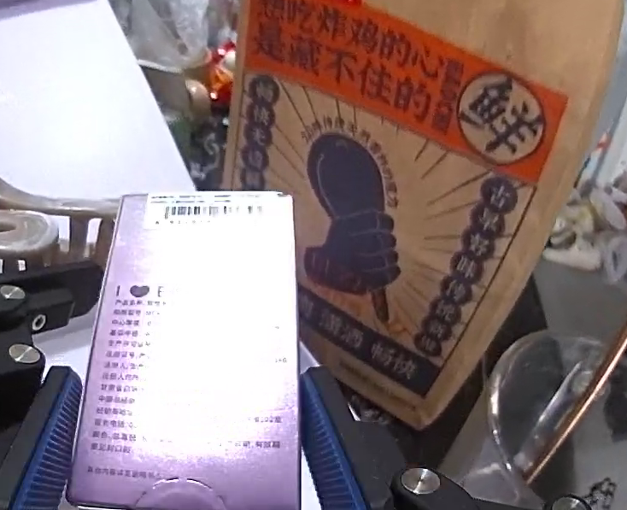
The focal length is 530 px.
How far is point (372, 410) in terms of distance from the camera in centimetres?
28.5

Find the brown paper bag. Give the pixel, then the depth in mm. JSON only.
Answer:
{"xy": [414, 169], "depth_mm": 211}

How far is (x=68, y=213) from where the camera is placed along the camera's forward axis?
0.161 m

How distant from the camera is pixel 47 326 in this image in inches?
5.22

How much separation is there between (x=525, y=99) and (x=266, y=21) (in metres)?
0.113

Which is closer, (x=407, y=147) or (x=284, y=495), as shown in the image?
(x=284, y=495)

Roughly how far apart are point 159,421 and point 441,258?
0.489ft

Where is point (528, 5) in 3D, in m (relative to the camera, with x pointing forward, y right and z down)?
(0.150, 0.075, -0.079)

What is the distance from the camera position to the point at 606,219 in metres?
1.715

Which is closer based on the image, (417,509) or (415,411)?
(417,509)

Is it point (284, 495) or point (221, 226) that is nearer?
point (284, 495)

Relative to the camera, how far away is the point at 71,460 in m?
0.098

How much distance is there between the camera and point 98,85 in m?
0.307

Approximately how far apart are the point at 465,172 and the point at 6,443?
7.00 inches

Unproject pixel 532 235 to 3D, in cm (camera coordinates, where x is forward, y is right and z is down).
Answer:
(19.4, 8.7, -0.7)

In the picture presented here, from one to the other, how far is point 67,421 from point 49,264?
0.205 ft

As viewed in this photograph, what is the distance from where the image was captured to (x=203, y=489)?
10.0 centimetres

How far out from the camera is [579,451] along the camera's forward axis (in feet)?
0.665
